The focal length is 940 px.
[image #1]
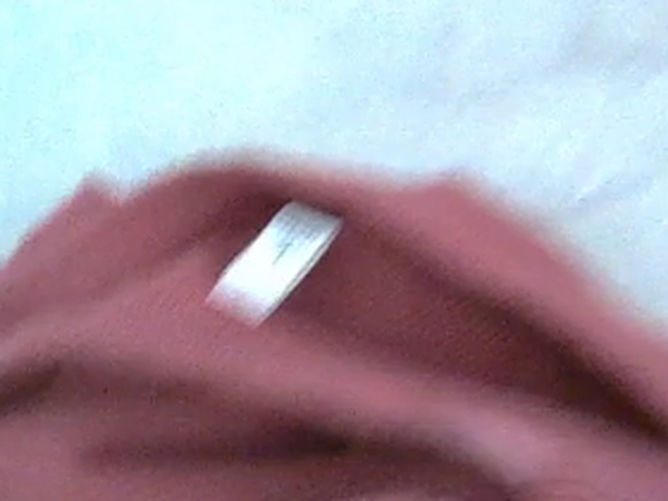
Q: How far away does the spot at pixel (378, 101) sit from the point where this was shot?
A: about 8.2 inches
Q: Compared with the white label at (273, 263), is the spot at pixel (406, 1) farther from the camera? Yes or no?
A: yes
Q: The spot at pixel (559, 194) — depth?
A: about 7.6 inches
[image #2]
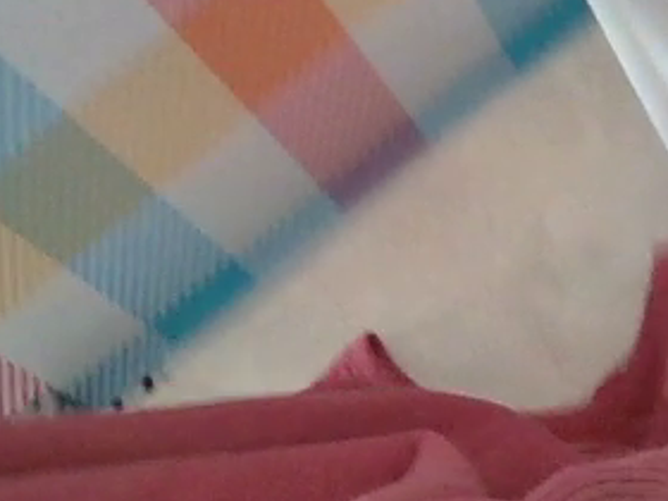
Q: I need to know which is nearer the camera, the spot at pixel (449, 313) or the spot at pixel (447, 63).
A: the spot at pixel (449, 313)
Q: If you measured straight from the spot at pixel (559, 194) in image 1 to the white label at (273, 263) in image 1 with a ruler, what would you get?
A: about 2.7 inches
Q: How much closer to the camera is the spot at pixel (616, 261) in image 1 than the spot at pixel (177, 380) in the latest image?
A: 19.1 inches
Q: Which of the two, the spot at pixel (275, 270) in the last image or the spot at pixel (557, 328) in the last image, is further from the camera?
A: the spot at pixel (275, 270) in the last image
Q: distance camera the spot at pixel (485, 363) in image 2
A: about 20.9 inches
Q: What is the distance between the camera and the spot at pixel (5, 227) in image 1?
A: about 9.2 inches
